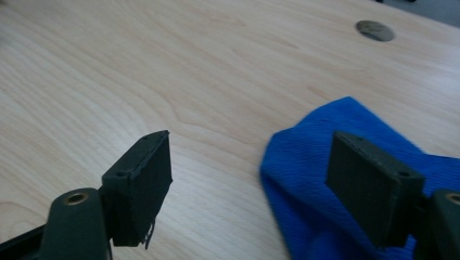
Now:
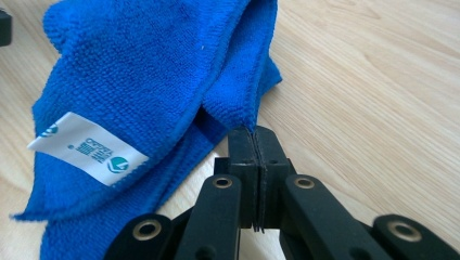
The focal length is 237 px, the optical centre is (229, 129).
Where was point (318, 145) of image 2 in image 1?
[197, 106]
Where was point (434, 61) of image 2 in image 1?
[276, 49]
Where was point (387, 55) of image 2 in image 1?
[247, 48]
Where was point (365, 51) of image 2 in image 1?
[233, 47]
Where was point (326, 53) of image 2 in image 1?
[206, 50]
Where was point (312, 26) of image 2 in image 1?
[198, 34]
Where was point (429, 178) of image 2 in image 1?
[265, 115]
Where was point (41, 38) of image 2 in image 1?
out of view
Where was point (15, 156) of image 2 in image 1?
out of view
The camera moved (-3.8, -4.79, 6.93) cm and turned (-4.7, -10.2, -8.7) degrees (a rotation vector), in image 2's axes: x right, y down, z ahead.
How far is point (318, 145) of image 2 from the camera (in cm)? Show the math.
In image 1: (197, 106)
Lens distortion: small
With the camera's turn undone = (197, 106) rotated by (4.7, 10.2, 8.7) degrees = (244, 85)
Disparity in x = 244 - 318 = -74 px
Pixels from centre = 244 - 229 = 15 px
Depth = (focal length · move right - pixels from centre · move ahead) / disparity = (237 · (-3.8) - 15 · 6.93) / (-74) = (-900.6 - 103.95) / (-74) = -1004.55 / (-74) = 13.6 cm
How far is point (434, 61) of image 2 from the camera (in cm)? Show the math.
In image 1: (276, 49)
Lens distortion: small
With the camera's turn undone = (276, 49) rotated by (4.7, 10.2, 8.7) degrees = (339, 33)
Disparity in x = 339 - 434 = -95 px
Pixels from centre = 339 - 229 = 110 px
Depth = (focal length · move right - pixels from centre · move ahead) / disparity = (237 · (-3.8) - 110 · 6.93) / (-95) = (-900.6 - 762.3) / (-95) = -1662.9 / (-95) = 17.5 cm
